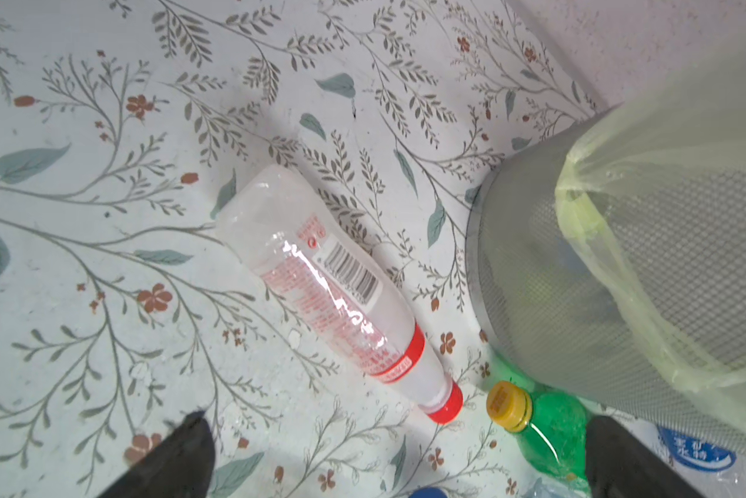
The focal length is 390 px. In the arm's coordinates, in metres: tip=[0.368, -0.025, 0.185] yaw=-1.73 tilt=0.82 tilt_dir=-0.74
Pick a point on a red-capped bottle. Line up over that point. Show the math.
Red-capped bottle: pixel (343, 291)
Going straight down, the gripper lands at: (265, 350)
Error right in the image ≈ 0.028 m
Error up in the image ≈ 0.033 m
Image right, in the arm's axes = (cos(yaw), sin(yaw)) = (cos(-1.73), sin(-1.73)) = (-0.159, -0.987)
Image up, in the arm's axes = (-sin(yaw), cos(yaw)) = (0.987, -0.159)
Move = error right · image right + error up · image up = 0.028 · (-0.159, -0.987) + 0.033 · (0.987, -0.159) = (0.028, -0.033) m
Goal = tip + move = (0.368, -0.025) + (0.028, -0.033) = (0.396, -0.058) m
Length of the move = √(0.028² + (-0.033)²) = 0.043 m
Lined up before the move (within 0.02 m)? 0.043 ≥ 0.02, so no
